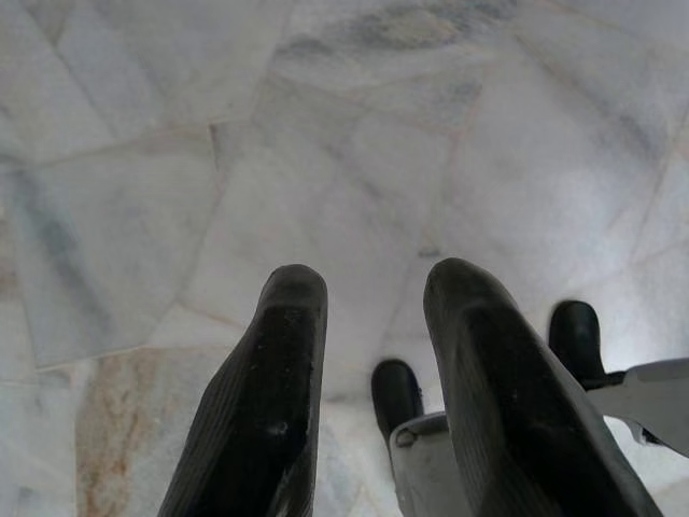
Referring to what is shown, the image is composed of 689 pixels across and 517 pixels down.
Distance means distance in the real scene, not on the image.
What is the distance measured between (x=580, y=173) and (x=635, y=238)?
12.9 cm

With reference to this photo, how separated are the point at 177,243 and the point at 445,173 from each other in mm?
425

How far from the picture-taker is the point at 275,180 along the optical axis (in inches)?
26.28

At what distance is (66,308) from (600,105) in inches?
34.84

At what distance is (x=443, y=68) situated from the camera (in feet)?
2.201

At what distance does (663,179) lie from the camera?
2.167 ft

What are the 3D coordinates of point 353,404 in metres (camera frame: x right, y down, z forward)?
(0.008, 0.216, 0.643)

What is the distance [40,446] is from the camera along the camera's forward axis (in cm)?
65.6

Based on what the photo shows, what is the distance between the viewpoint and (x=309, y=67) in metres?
0.677

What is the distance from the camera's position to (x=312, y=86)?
2.213 feet

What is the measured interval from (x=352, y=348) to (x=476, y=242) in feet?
0.803

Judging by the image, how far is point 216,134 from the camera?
0.676 metres

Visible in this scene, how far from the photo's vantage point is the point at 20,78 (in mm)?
729

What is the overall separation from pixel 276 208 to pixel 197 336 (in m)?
0.228

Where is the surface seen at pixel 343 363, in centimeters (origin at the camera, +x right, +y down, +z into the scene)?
(-0.6, 15.6, 64.7)

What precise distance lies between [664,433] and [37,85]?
987mm

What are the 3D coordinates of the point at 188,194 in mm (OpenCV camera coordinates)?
(-247, -99, 671)

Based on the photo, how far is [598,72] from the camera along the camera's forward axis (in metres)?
0.669
